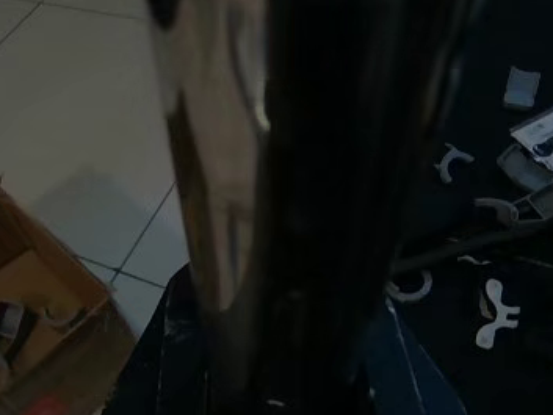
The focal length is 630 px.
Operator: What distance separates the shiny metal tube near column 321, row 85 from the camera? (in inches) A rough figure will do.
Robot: Looking through the camera, the shiny metal tube near column 321, row 85 is about 2 inches away.
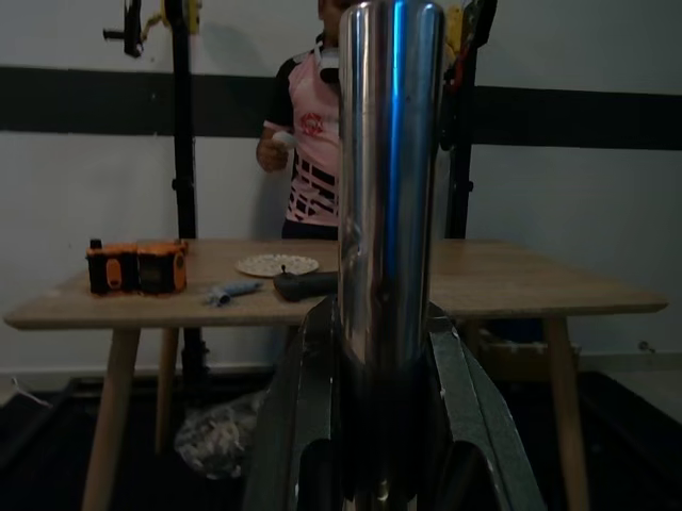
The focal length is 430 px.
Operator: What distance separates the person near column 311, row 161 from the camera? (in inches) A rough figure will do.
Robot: Looking through the camera, the person near column 311, row 161 is about 45 inches away.
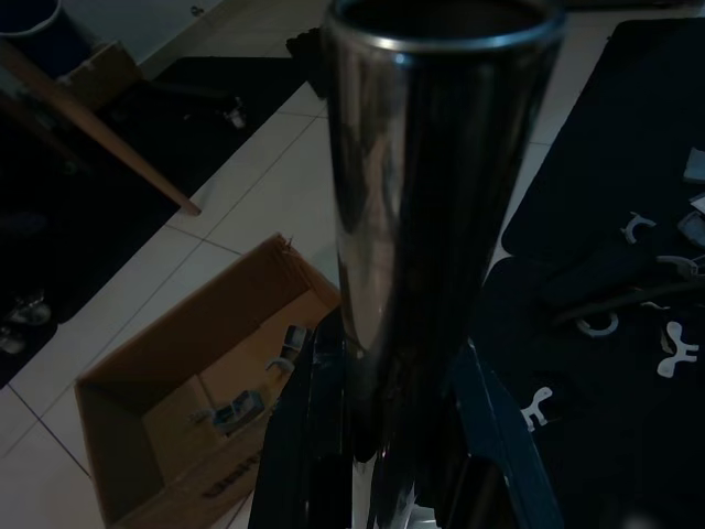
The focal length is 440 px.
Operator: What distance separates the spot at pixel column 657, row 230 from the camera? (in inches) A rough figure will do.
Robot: Looking through the camera, the spot at pixel column 657, row 230 is about 28 inches away.
